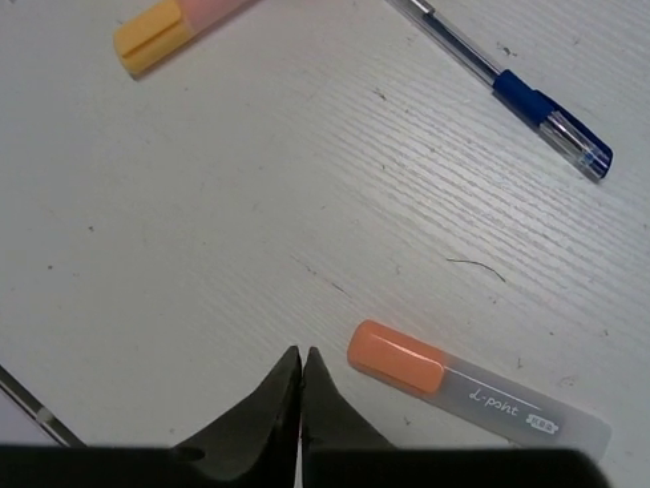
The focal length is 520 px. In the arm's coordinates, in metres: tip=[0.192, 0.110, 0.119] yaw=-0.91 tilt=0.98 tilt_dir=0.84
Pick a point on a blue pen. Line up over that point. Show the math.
Blue pen: at (592, 156)
Going straight down, the gripper lands at: (362, 350)
Gap right in the image ≈ 0.101 m
Gap up in the image ≈ 0.086 m
Image right, in the arm's axes = (cos(yaw), sin(yaw)) = (cos(-0.91), sin(-0.91)) = (0.614, -0.790)
Image up, in the arm's axes = (-sin(yaw), cos(yaw)) = (0.790, 0.614)
Move = gap right × image right + gap up × image up = 0.101 × (0.614, -0.790) + 0.086 × (0.790, 0.614) = (0.130, -0.027) m
New position = tip + move = (0.192, 0.110) + (0.130, -0.027) = (0.322, 0.083) m
Length of the move = √(0.130² + (-0.027)²) = 0.133 m
Already lined up (within 0.02 m)? 0.133 ≥ 0.02, so no
